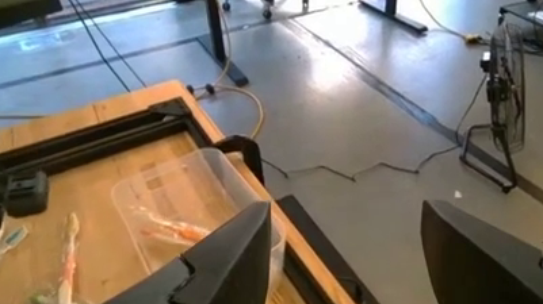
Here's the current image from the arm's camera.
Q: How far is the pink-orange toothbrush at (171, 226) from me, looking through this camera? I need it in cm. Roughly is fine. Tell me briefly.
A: Looks like 56 cm.
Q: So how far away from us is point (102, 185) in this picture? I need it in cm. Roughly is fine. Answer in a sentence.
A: Point (102, 185) sits about 66 cm away.
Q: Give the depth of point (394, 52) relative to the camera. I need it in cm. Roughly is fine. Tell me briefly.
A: 285 cm, roughly.
